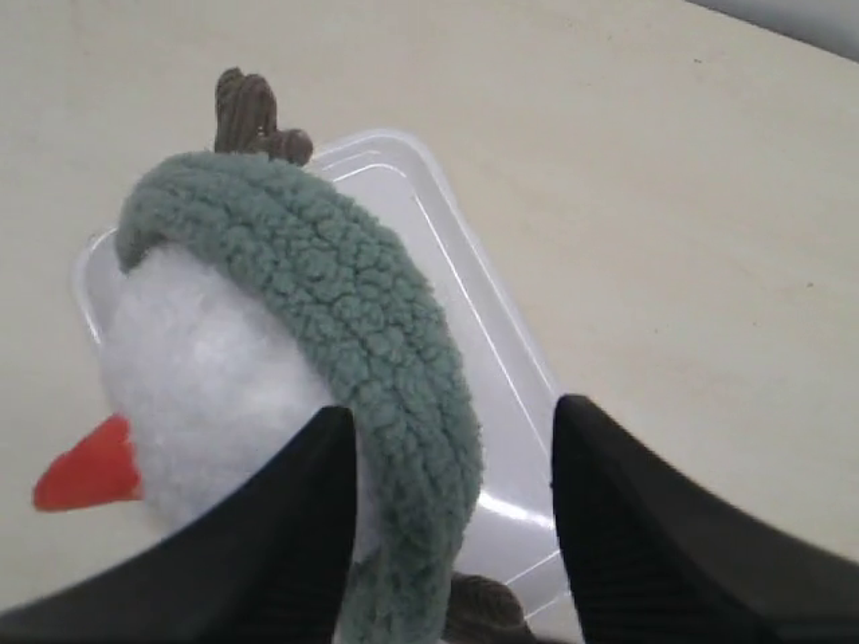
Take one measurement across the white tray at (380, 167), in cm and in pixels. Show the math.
Real span: about 26.4 cm
Opposite edges: (377, 130), (554, 602)
Apparent span = sqrt((554 - 377)^2 + (602 - 130)^2) = 504 px
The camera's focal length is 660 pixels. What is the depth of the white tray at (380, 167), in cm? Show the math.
Distance = focal length * real span / apparent span = 660 * 26.4 / 504 = 34.6 cm
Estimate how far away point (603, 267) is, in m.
0.37
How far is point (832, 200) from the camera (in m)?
0.41
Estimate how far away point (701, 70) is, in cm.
42.1
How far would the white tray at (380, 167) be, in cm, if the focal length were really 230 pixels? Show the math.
Distance = focal length * real span / apparent span = 230 * 26.4 / 504 = 12.0 cm
